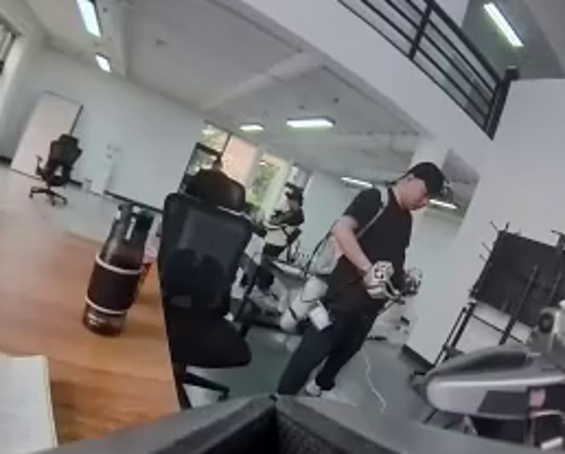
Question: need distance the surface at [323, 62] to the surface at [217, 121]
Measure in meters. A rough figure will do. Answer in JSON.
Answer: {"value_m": 3.1}

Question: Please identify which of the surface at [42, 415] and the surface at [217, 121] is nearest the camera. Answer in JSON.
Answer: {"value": "surface at [42, 415]"}

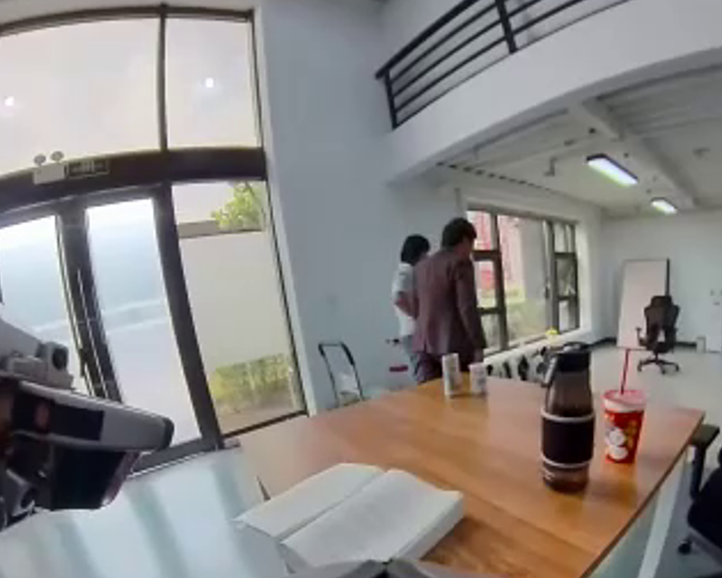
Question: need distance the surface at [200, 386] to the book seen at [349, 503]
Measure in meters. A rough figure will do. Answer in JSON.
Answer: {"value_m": 2.9}

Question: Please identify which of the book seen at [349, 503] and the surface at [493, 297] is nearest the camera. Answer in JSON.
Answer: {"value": "book seen at [349, 503]"}

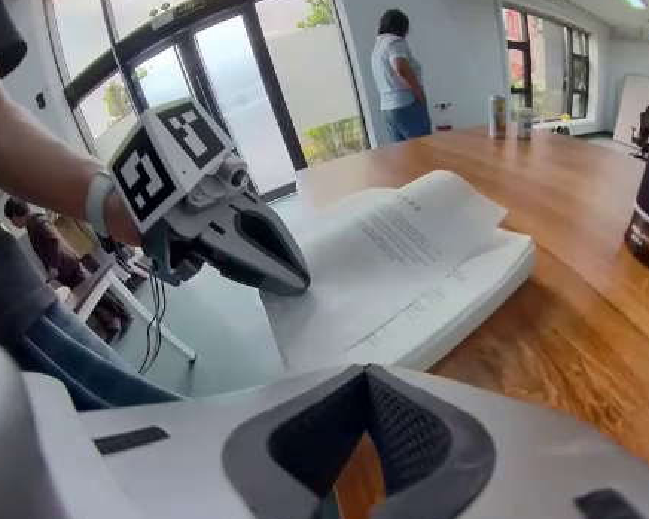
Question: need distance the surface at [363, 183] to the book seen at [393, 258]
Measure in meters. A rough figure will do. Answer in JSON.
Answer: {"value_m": 0.4}

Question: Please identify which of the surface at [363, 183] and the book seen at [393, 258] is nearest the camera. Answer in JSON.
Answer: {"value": "book seen at [393, 258]"}

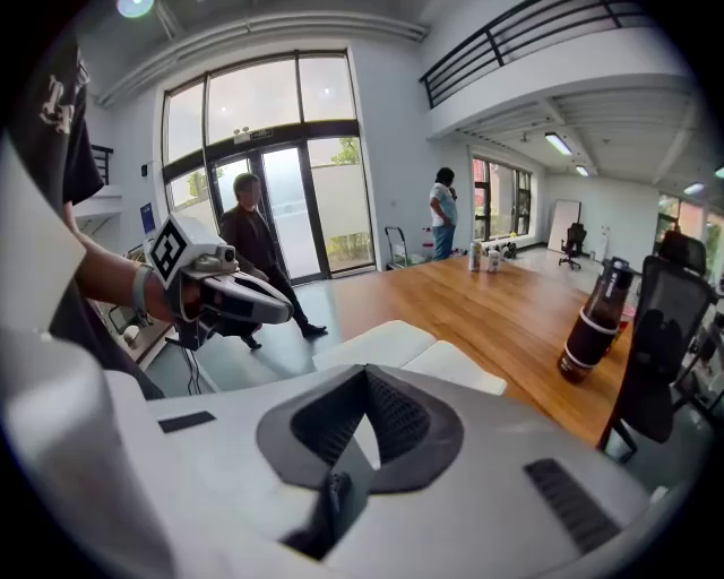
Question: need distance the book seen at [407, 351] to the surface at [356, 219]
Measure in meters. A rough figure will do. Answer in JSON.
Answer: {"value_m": 3.0}

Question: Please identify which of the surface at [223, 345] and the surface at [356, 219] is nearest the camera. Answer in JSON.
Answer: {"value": "surface at [223, 345]"}

